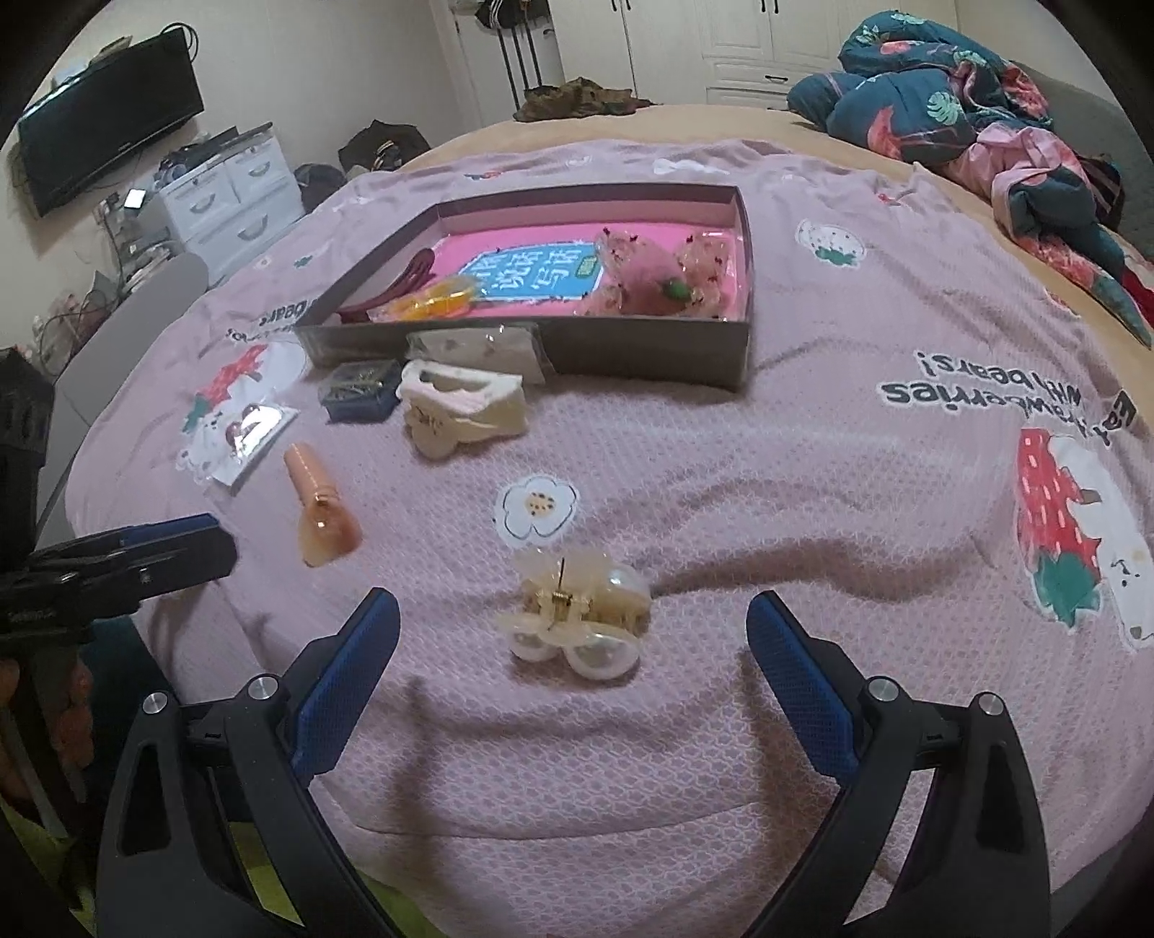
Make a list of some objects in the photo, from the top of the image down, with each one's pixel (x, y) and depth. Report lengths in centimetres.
- blue booklet: [570, 270], 30.2 cm
- yellow plastic packet: [453, 296], 28.4 cm
- gray cardboard box: [674, 349], 20.1 cm
- small dark blue box: [357, 392], 22.8 cm
- white plastic hair clip: [449, 406], 19.5 cm
- brown makeup brush: [328, 532], 17.8 cm
- white plastic hair clip: [587, 607], 12.6 cm

